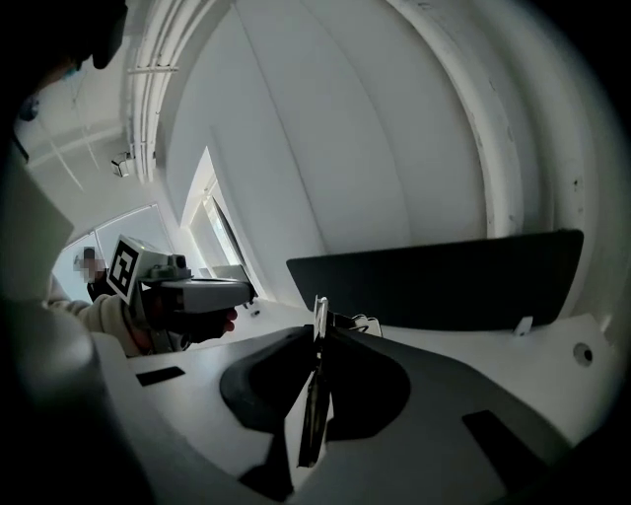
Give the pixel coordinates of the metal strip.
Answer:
(314, 408)

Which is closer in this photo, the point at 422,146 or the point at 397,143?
the point at 422,146

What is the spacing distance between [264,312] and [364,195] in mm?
698

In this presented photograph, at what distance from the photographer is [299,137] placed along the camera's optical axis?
41.5cm

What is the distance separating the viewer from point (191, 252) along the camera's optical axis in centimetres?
212.0

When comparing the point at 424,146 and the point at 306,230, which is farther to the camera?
the point at 306,230

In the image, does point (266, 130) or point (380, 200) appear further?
point (266, 130)

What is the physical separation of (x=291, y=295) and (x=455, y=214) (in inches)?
31.07

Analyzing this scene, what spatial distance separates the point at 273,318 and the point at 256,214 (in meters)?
0.50

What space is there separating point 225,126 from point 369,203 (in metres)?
0.81

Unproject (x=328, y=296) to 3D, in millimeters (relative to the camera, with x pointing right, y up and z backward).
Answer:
(36, -139, -466)

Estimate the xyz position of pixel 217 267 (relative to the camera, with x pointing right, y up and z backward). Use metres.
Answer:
(-0.830, -0.123, -1.097)

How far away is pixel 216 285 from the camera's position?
0.465 ft

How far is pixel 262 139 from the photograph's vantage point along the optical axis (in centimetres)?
48.5

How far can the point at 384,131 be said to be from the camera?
29.5 cm

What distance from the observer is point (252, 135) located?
49.9 centimetres

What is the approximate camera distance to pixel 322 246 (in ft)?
1.81

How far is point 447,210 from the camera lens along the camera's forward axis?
29.6cm
